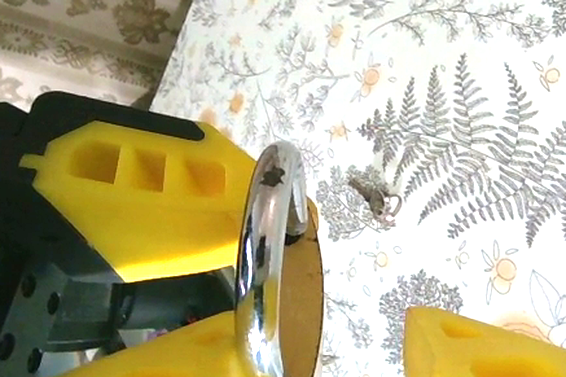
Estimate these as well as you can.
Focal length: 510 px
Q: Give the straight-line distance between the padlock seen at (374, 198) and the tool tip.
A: approx 22.7 cm
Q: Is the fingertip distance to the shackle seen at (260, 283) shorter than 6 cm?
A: yes
